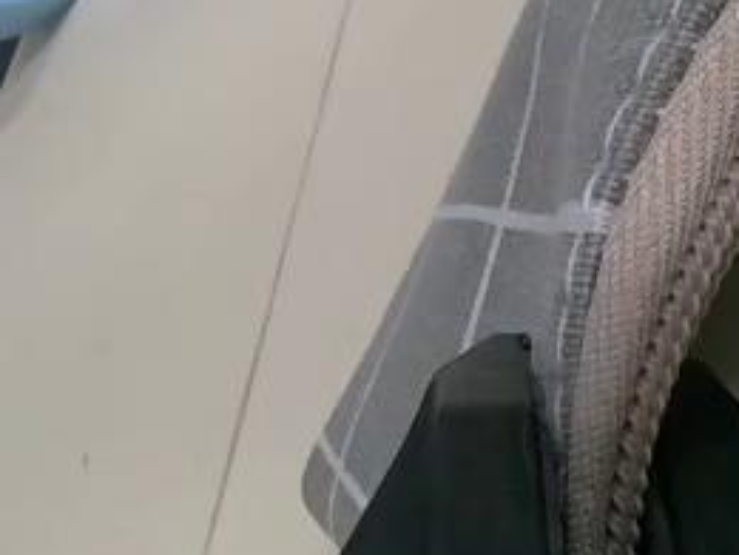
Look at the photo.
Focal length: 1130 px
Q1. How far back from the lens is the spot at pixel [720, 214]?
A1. 7.2 centimeters

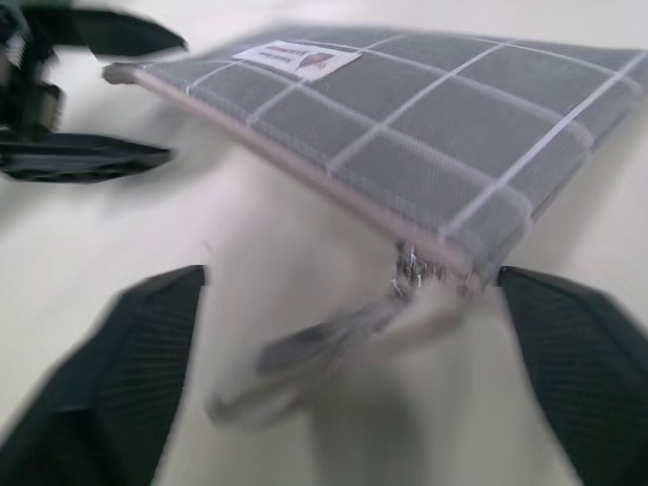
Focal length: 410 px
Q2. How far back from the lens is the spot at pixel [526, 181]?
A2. 10.2 centimeters

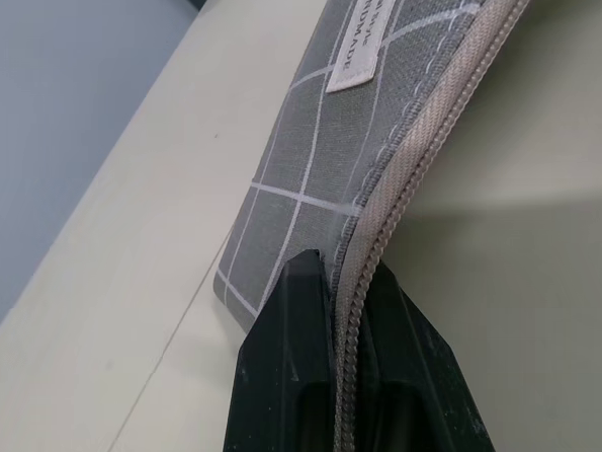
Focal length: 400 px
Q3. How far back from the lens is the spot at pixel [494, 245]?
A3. 10.3 centimeters

